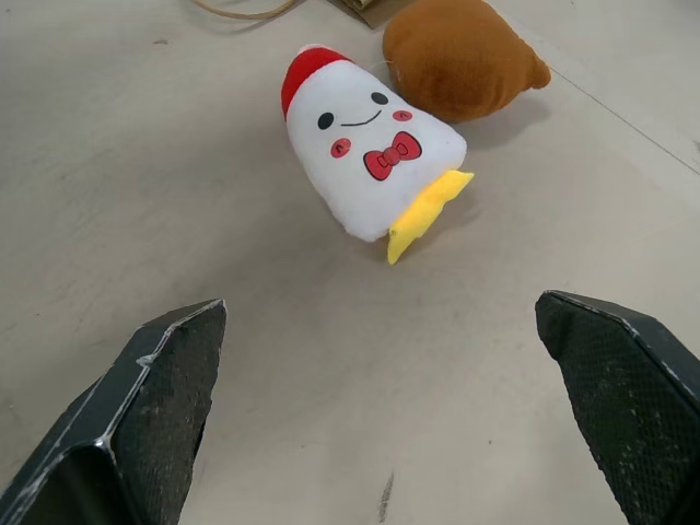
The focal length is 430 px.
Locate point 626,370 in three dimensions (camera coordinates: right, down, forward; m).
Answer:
(0.047, 0.018, 0.072)

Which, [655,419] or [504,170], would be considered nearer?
[655,419]

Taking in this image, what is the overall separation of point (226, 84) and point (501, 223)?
7.24 inches

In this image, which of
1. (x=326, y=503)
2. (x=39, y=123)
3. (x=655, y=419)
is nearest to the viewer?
(x=655, y=419)

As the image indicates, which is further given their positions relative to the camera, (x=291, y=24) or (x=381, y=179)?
(x=291, y=24)

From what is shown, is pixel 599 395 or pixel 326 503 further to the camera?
pixel 326 503

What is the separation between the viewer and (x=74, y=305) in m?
0.194

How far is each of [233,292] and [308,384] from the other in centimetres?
5.6

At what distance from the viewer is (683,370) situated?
0.207 ft

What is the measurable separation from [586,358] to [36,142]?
27.4 centimetres

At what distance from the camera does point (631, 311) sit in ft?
0.254

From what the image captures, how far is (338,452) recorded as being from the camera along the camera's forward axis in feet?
0.574

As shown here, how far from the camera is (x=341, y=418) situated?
0.181m

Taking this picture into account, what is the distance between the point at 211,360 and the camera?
92mm

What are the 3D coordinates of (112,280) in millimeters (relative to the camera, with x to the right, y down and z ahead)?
(-109, 9, 201)

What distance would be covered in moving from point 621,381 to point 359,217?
0.450 feet

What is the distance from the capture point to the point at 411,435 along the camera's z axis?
0.593 feet

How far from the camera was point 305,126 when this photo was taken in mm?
208

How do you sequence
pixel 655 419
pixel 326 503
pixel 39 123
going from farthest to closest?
1. pixel 39 123
2. pixel 326 503
3. pixel 655 419

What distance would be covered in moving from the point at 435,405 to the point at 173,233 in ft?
0.489

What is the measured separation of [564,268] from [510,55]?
119 millimetres

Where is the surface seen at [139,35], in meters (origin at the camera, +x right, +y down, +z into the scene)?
(-0.133, -0.147, 0.276)

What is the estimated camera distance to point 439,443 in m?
0.180
